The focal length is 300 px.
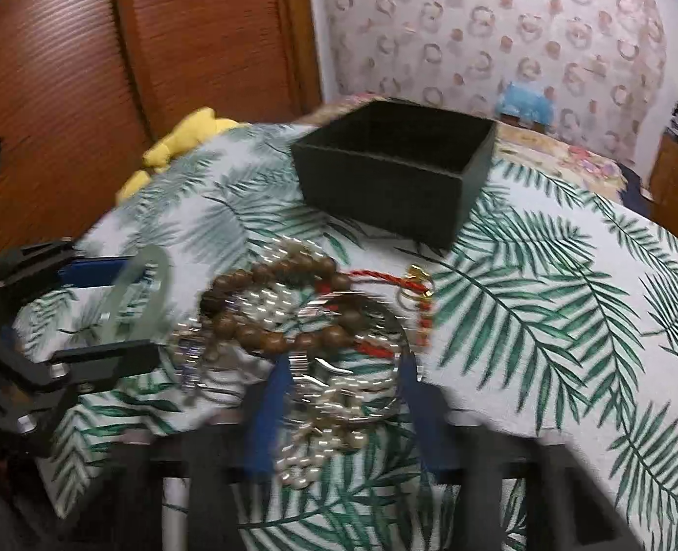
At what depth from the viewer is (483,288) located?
166 millimetres

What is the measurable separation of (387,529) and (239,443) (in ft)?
0.26

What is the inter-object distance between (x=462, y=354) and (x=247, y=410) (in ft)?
0.36

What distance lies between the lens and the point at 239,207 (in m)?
0.26

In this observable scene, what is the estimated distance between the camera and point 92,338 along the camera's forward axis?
0.17 metres

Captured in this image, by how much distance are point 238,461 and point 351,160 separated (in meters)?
0.17

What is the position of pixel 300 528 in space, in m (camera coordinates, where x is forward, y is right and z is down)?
(0.093, -0.017, 0.106)

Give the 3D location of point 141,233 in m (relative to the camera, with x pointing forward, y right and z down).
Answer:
(0.261, -0.203, -0.045)

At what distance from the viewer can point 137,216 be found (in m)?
0.29

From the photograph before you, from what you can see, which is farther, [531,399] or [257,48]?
[257,48]

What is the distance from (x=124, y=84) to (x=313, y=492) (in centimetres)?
107.0

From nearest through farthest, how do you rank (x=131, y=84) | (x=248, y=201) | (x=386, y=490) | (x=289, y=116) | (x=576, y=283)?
(x=386, y=490), (x=576, y=283), (x=248, y=201), (x=131, y=84), (x=289, y=116)

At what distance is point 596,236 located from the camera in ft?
0.60

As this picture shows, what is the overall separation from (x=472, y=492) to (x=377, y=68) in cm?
231.7

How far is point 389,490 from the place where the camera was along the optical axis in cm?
10.2

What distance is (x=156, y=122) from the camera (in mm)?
745

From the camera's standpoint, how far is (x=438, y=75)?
160.0 cm

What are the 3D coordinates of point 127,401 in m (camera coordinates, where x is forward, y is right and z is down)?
(0.140, -0.131, 0.076)

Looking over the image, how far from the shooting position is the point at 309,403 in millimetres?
127

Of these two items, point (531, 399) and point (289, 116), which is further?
point (289, 116)

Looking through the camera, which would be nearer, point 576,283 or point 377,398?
point 377,398

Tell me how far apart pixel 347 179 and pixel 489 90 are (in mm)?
1967

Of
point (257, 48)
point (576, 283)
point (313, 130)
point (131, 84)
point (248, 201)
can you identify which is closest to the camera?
point (576, 283)
